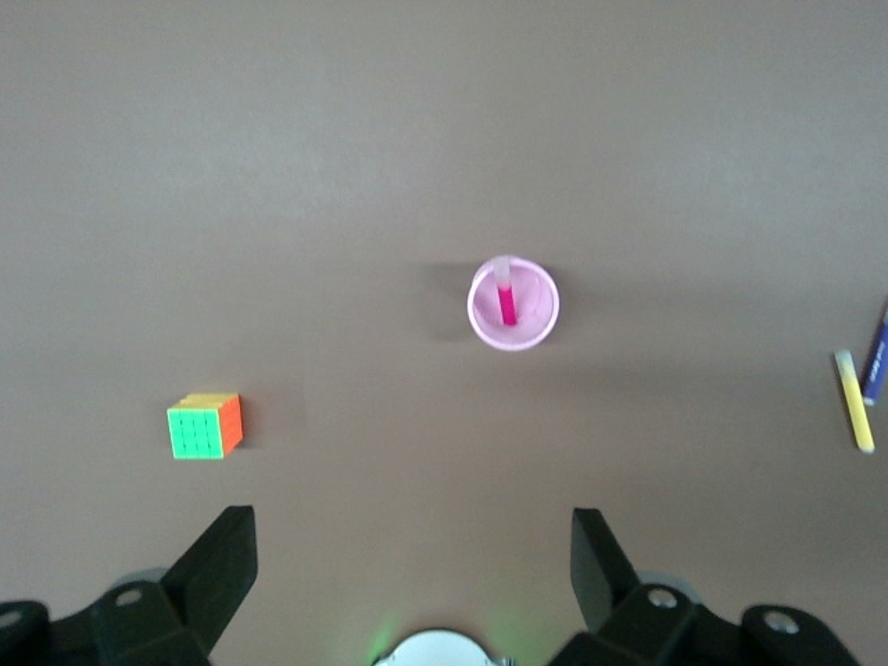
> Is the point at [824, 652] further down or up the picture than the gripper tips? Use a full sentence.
The point at [824, 652] is further down in the picture.
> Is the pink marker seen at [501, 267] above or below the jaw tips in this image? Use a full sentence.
In the image, the pink marker seen at [501, 267] is above the jaw tips.
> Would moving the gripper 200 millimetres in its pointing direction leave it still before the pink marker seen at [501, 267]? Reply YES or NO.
YES.
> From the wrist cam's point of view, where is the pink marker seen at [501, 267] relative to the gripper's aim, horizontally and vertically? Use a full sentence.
Relative to where the gripper currently aims, the pink marker seen at [501, 267] lies 65 millimetres right and 102 millimetres up.
